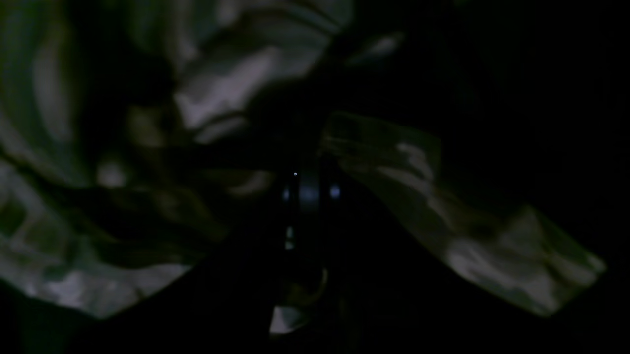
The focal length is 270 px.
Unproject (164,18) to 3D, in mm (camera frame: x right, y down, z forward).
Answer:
(-57, -60, 102)

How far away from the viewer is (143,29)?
0.337ft

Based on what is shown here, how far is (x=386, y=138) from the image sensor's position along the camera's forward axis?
0.112m

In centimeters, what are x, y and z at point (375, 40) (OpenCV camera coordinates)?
(2.4, -5.5, 10.8)

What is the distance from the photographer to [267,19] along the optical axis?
3.92 inches

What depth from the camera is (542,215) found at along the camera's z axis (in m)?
0.123

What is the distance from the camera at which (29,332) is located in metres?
0.167

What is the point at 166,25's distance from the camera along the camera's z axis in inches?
4.01

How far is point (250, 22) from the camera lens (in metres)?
0.099

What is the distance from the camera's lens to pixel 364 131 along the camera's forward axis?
4.40 inches

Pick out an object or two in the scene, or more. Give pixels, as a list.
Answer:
- t-shirt (236,83)
